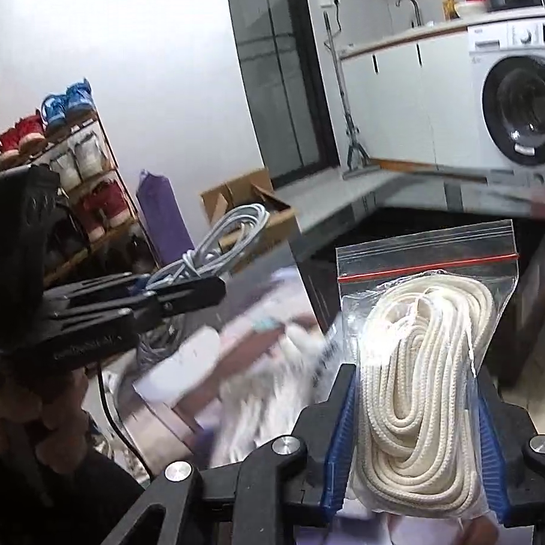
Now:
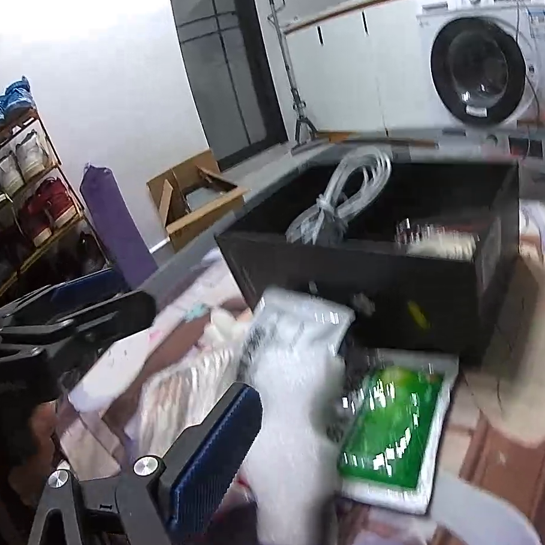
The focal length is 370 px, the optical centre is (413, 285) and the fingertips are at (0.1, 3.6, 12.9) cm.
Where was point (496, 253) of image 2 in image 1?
[534, 293]
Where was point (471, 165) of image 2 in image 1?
[516, 217]
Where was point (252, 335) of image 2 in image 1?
[327, 348]
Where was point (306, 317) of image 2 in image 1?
[376, 335]
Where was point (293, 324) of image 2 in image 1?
[364, 341]
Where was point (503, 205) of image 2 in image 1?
[543, 255]
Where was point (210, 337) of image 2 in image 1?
[284, 347]
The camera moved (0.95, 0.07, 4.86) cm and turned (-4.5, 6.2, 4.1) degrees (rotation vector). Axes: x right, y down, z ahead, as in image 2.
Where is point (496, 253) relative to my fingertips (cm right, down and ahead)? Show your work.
Match in image 1: (534, 293)
Lens distortion: small
With the camera's turn undone = (534, 293) rotated by (4.5, -6.2, -4.1) degrees = (490, 257)
Disparity in x = 490 - 496 = -6 px, too small to triangulate
Depth ~ 19.4 cm
Right of the camera = (x - centre x) * depth / focal length = (496 - 413) * 19.4 / 370 = 4.4 cm
Down from the camera = (y - centre y) * depth / focal length = (253 - 285) * 19.4 / 370 = -1.7 cm
Offset = (right, down, depth) - fingertips = (4.4, -1.7, 19.4) - (0.1, 3.6, 12.9) = (4.3, -5.3, 6.5) cm
Between the fingers? no
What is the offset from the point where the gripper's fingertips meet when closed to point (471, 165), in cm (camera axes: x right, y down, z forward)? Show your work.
Match in image 1: (516, 217)
Lens distortion: too large to triangulate
Depth ~ 24.8 cm
Right of the camera ~ 4.1 cm
Down from the camera ~ -8.5 cm
Offset = (right, down, depth) - fingertips = (4.1, -8.5, 24.8) - (0.1, 3.6, 12.9) = (4.0, -12.1, 11.9) cm
Between the fingers? no
